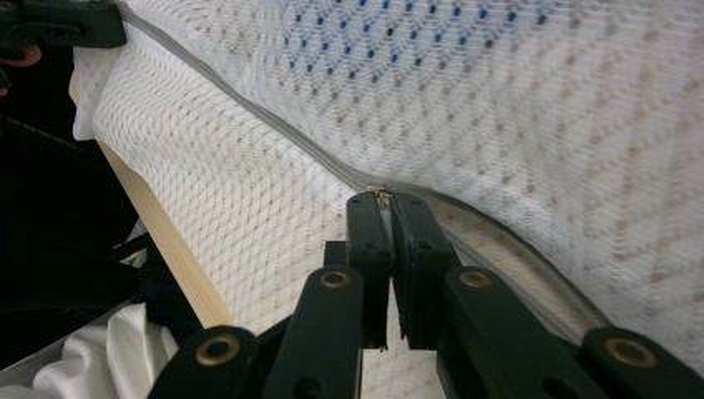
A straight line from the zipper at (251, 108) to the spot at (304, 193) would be 56 mm long.
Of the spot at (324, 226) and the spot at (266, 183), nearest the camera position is the spot at (324, 226).
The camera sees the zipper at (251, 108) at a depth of 179 mm.
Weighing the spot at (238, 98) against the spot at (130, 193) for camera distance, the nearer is the spot at (238, 98).
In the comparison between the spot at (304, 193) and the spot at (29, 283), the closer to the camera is the spot at (304, 193).
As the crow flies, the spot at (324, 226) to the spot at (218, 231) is 71 mm.
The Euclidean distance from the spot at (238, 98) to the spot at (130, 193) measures 156 mm.
